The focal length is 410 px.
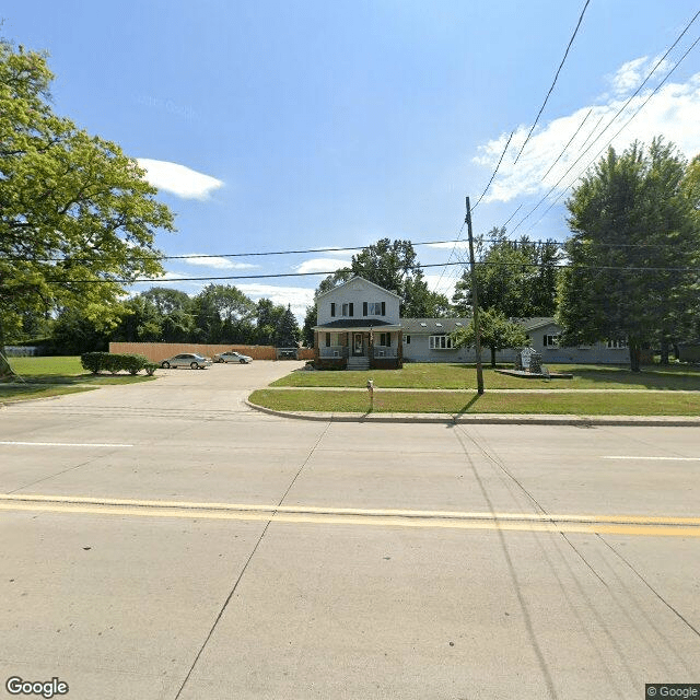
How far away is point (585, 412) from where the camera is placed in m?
12.2

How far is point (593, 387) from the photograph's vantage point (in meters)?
18.1

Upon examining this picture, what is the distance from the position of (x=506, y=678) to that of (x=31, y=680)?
2.57 m

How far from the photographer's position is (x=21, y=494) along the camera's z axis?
5.09 m

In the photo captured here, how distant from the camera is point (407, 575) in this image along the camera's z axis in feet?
10.8

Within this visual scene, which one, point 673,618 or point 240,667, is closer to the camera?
point 240,667

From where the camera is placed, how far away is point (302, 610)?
281 cm

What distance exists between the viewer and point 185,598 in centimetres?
294

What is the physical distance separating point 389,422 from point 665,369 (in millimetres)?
29109

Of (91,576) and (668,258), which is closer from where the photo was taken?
(91,576)

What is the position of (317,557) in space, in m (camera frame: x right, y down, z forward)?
(-0.28, 1.83, 3.57)

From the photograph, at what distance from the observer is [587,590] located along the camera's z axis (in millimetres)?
3094

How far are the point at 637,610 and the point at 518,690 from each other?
4.37 ft

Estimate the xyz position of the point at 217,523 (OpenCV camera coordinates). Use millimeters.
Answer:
(-1410, 1840, 4305)

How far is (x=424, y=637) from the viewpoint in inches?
100

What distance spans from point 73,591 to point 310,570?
1757 mm

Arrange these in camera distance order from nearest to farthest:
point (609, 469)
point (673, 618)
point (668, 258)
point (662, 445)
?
1. point (673, 618)
2. point (609, 469)
3. point (662, 445)
4. point (668, 258)

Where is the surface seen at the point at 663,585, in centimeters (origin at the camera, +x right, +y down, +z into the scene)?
(243, 183, 314)

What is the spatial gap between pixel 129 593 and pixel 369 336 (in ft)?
101

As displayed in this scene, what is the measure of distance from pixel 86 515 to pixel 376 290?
3248 centimetres

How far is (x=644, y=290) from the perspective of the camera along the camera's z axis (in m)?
26.0

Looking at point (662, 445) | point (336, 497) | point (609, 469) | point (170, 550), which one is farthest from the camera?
point (662, 445)

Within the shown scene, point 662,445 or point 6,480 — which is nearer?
point 6,480
